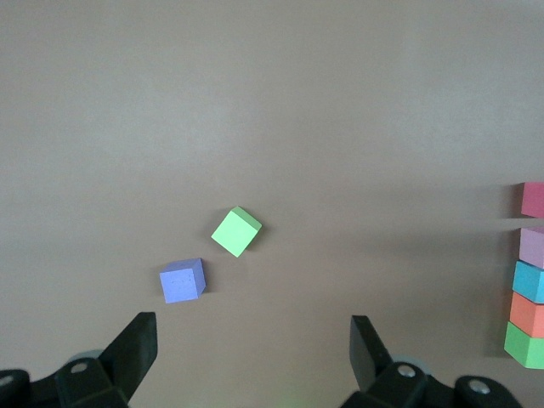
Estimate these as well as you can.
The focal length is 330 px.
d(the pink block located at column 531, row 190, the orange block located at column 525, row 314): 22.5 centimetres
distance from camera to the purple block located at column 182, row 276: 59.3 centimetres
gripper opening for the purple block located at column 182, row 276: 7.5 centimetres
